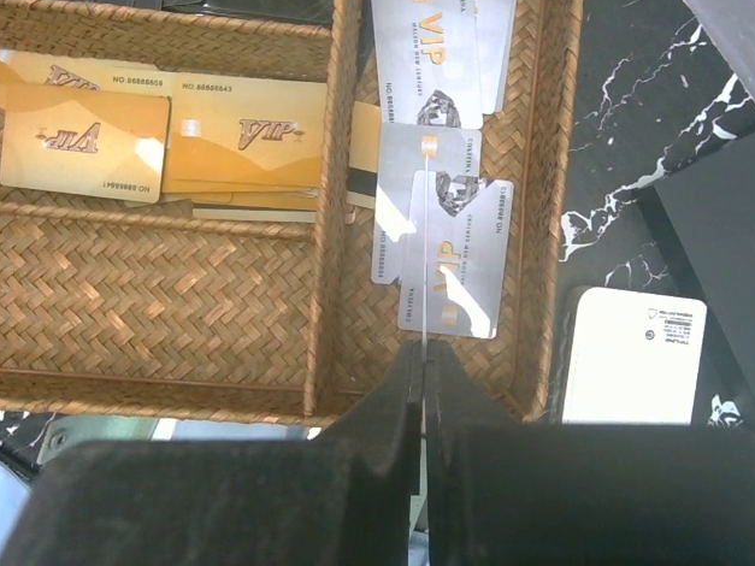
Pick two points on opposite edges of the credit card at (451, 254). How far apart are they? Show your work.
Actual span ≈ 5.2 cm
Endpoints: (408, 250), (505, 261)
Span in the image = √((505 - 408)² + (261 - 250)²) = 98 px
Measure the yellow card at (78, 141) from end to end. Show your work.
Actual span ≈ 8.4 cm
Endpoints: (3, 133), (162, 151)
Span in the image = √((162 - 3)² + (151 - 133)²) = 160 px
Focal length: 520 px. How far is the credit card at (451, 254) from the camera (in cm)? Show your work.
Depth = focal length × actual span / span in the image = 520 × 5.2 / 98 = 27.6 cm
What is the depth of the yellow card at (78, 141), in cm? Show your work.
Depth = focal length × actual span / span in the image = 520 × 8.4 / 160 = 27.3 cm
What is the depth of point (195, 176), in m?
0.267
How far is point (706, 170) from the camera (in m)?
0.267
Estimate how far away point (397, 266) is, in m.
0.279
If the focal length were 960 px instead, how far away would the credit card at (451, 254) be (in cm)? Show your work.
Depth = focal length × actual span / span in the image = 960 × 5.2 / 98 = 50.9 cm
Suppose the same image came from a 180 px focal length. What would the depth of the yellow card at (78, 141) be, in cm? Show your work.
Depth = focal length × actual span / span in the image = 180 × 8.4 / 160 = 9.4 cm
